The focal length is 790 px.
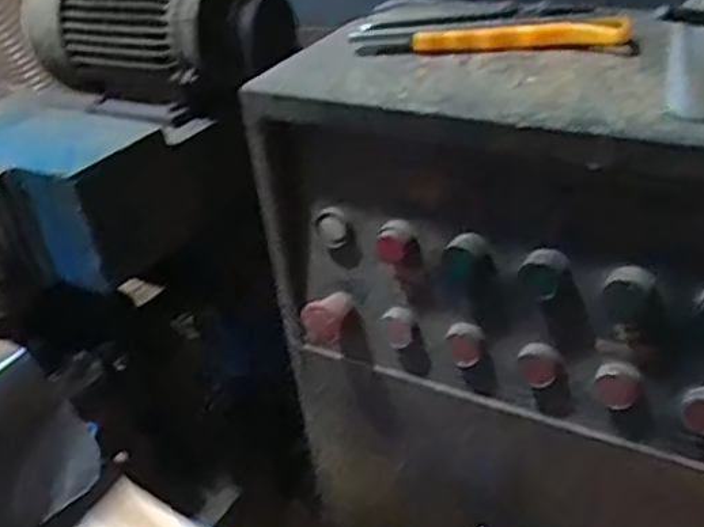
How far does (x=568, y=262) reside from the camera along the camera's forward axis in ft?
1.67

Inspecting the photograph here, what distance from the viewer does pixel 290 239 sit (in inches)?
23.95

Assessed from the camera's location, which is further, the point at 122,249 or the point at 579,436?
the point at 122,249

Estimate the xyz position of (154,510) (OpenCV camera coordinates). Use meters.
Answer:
(-0.160, 0.200, 0.638)

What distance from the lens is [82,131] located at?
2.980ft

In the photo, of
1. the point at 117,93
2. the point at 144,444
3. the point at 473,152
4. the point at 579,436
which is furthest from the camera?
the point at 144,444

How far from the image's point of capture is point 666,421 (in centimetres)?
50.8

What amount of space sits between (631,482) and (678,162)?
24.9 cm

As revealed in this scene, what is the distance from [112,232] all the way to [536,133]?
722 millimetres

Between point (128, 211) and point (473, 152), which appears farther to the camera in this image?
point (128, 211)

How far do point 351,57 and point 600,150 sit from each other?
208 millimetres

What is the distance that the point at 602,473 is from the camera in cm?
55.9

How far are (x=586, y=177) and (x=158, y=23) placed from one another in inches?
23.64

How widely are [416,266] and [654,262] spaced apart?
167mm

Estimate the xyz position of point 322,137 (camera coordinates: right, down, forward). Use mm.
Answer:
(-20, -85, 537)

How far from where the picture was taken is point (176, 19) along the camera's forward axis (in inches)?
34.62

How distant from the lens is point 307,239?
609 millimetres

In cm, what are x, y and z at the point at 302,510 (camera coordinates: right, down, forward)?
(-6.8, 34.0, 108.0)

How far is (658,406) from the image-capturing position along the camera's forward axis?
50.8 centimetres

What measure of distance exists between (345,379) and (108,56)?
0.53 metres

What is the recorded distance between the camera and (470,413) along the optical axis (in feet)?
1.97

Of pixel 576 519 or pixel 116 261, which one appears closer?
pixel 576 519

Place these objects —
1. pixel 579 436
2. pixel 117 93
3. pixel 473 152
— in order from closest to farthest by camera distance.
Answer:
pixel 473 152, pixel 579 436, pixel 117 93
